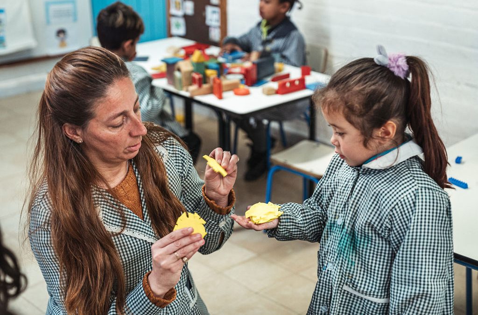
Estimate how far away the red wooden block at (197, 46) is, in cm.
462.5
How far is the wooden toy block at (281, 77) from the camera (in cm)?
388.3
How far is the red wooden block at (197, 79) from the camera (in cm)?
366.2
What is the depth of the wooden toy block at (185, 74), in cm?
372.3
